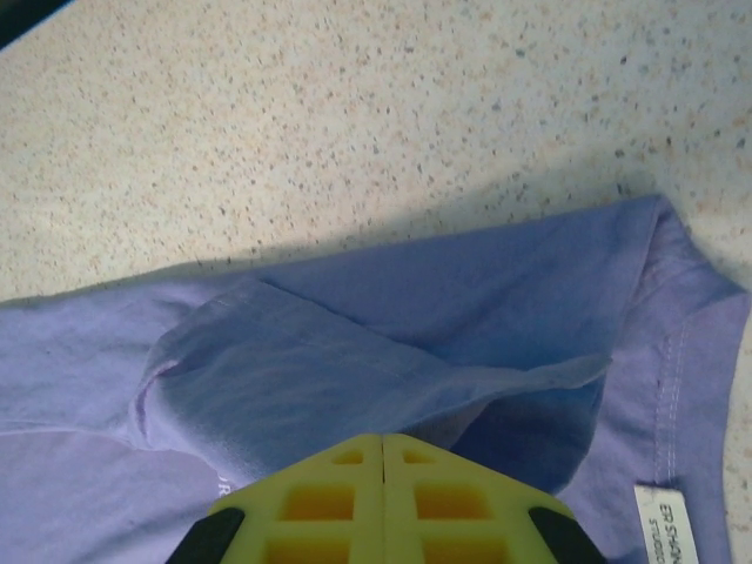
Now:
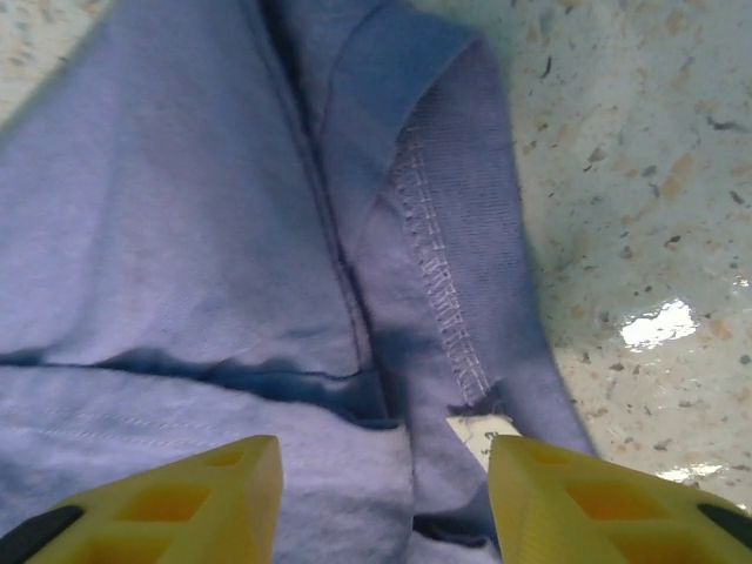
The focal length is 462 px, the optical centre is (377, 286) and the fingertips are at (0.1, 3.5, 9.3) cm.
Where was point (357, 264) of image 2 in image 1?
[621, 371]
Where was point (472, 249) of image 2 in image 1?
[697, 390]
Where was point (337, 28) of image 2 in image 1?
[680, 265]
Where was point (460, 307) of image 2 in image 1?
[675, 419]
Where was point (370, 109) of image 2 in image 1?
[678, 302]
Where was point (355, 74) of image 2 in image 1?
[680, 285]
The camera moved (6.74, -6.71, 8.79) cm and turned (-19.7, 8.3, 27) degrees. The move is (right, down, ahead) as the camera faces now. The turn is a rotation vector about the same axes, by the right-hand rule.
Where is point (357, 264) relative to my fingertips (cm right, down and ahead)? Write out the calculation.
In image 1: (621, 371)
Lens distortion: small
Corrected for the turn = (621, 371) rotated by (19.7, -8.3, -27) degrees = (524, 114)
Disparity in x = 524 − 357 = 167 px
Pixels from centre = 524 − 377 = 147 px
Depth = (focal length × move right − pixels from centre × move ahead) / disparity = (462 × 6.74 − 147 × 8.79) / 167 = (3113.88 − 1292.13) / 167 = 1821.75 / 167 = 10.9 cm
Right of the camera = (x − centre x) × depth / focal length = (357 − 377) × 10.9 / 462 = -0.5 cm
Down from the camera = (y − centre y) × depth / focal length = (264 − 286) × 10.9 / 462 = -0.5 cm
From the fingertips = (right, down, depth) − fingertips = (-0.5, -0.5, 10.9) − (0.1, 3.5, 9.3) = (-0.6, -4.0, 1.6) cm
Would closing now pinch that exact spot? no
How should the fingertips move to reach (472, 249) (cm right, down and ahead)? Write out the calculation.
In image 1: (697, 390)
Lens distortion: small
Corrected for the turn = (697, 390) rotated by (19.7, -8.3, -27) degrees = (592, 99)
Disparity in y = 99 − 249 = -150 px
Pixels from centre = 99 − 286 = -187 px
Depth = (focal length × move down − pixels from centre × move ahead) / disparity = (462 × (-6.71) − (-187) × 8.79) / (-150) = (-3100.02 − (-1643.73)) / (-150) = -1456.29 / (-150) = 9.7 cm
Right of the camera = (x − centre x) × depth / focal length = (472 − 377) × 9.7 / 462 = 2.0 cm
Down from the camera = (y − centre y) × depth / focal length = (249 − 286) × 9.7 / 462 = -0.8 cm
From the fingertips = (right, down, depth) − fingertips = (2.0, -0.8, 9.7) − (0.1, 3.5, 9.3) = (1.9, -4.3, 0.4) cm
Would closing now pinch that exact spot? no
